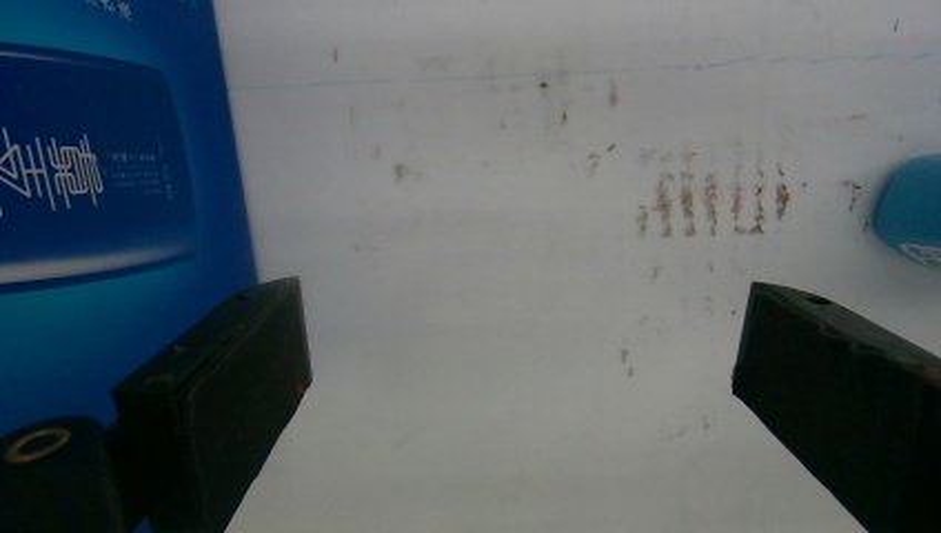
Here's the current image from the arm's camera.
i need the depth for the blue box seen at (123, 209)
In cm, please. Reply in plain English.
The blue box seen at (123, 209) sits about 14.8 centimetres away.
